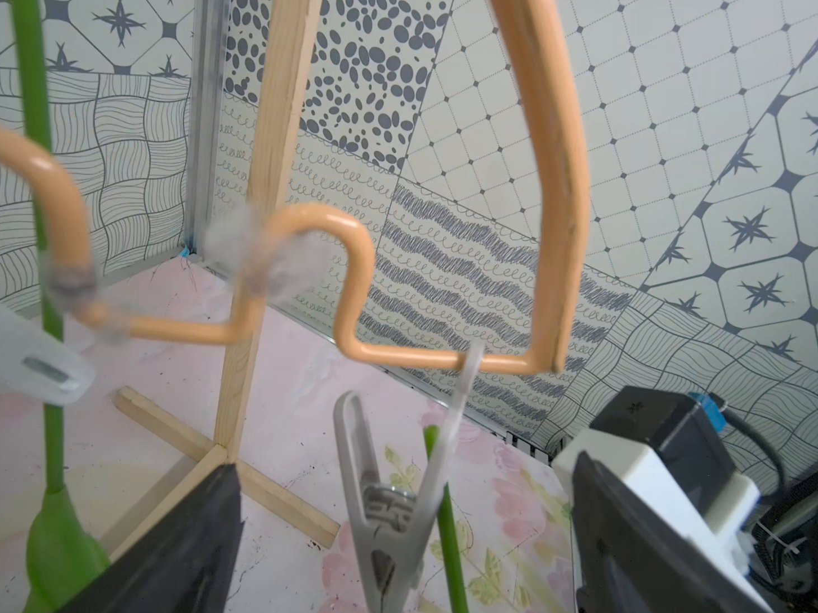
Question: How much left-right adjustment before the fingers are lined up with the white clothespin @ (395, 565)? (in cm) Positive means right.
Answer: -0.4

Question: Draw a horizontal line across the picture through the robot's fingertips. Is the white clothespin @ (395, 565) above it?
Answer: no

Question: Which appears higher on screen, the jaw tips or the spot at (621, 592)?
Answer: the jaw tips

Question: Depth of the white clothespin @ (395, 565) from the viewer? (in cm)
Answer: 10.1

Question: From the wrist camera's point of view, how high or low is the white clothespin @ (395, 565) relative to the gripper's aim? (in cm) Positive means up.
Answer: -2.3

